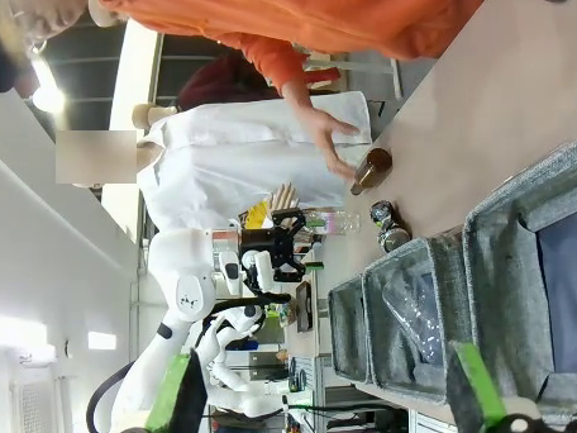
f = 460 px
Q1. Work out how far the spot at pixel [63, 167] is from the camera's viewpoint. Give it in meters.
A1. 1.44 metres, roughly.

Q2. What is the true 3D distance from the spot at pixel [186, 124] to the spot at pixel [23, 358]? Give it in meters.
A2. Roughly 2.26 metres.

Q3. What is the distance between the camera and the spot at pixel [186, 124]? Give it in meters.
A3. Looks like 1.31 metres.

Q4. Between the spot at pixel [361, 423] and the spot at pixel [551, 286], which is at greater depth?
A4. The farther one is the spot at pixel [361, 423].

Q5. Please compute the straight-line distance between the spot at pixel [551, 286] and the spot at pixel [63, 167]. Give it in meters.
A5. 1.48 metres or so.

